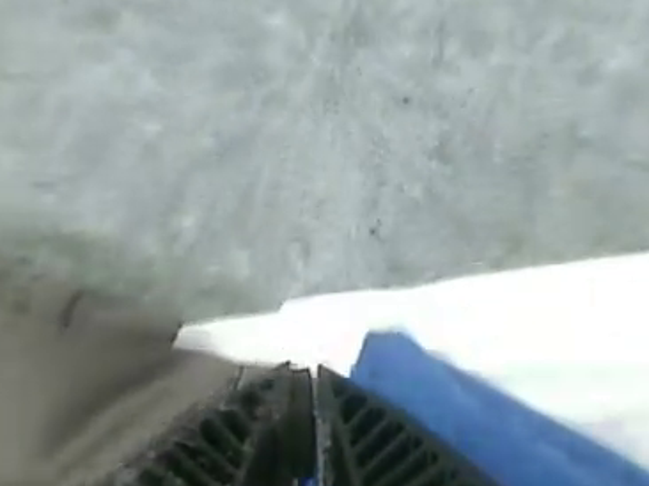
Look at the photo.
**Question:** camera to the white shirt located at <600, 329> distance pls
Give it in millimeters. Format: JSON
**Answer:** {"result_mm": 152}

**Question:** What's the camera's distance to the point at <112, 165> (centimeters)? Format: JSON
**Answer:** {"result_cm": 14.9}

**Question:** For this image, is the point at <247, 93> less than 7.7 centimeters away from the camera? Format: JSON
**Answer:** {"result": false}

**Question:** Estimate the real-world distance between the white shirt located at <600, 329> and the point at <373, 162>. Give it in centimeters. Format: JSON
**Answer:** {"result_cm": 5.4}

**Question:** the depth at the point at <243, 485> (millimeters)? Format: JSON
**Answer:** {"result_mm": 104}

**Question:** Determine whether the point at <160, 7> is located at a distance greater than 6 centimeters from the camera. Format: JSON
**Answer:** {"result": true}

